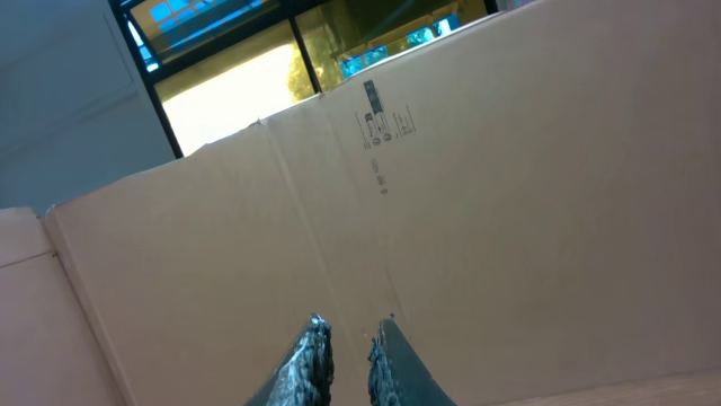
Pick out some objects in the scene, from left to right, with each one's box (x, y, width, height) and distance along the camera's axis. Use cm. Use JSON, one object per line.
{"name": "brown cardboard sheet", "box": [0, 209, 123, 197], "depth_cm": 96.2}
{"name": "brown cardboard sheet", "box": [46, 0, 675, 406], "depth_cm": 69.9}
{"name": "black framed window", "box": [110, 0, 387, 157], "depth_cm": 274.8}

